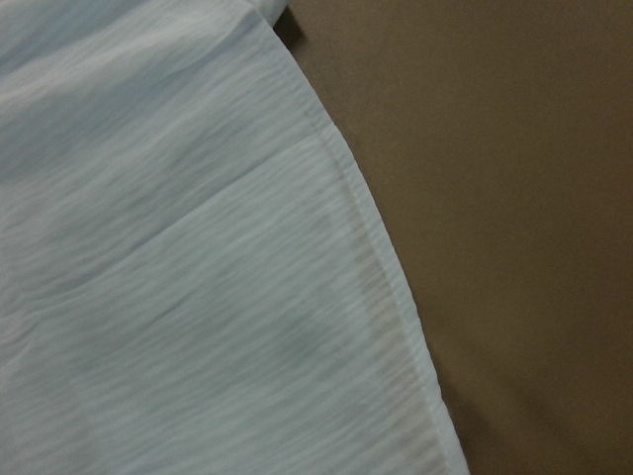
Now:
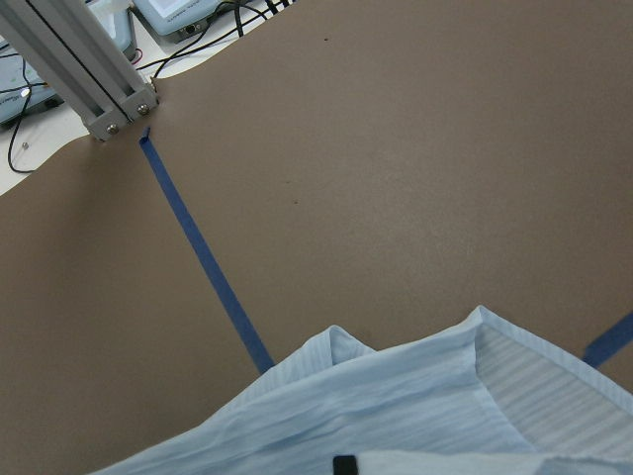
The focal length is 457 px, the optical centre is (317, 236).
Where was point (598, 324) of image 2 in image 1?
out of view
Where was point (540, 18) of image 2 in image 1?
out of view
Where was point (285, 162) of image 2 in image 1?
out of view
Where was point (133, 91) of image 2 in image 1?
out of view
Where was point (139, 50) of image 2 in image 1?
out of view
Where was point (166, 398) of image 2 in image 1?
out of view
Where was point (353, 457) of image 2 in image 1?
out of view
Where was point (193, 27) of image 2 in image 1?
out of view
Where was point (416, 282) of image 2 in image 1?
out of view
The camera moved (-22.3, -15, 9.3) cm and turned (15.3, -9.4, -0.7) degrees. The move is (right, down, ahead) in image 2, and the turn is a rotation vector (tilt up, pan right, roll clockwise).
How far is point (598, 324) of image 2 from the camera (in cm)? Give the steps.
In image 1: out of view, so can't triangulate
Depth ≈ 22.8 cm
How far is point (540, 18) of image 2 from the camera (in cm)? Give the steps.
In image 1: out of view, so can't triangulate
Depth ≈ 34.9 cm
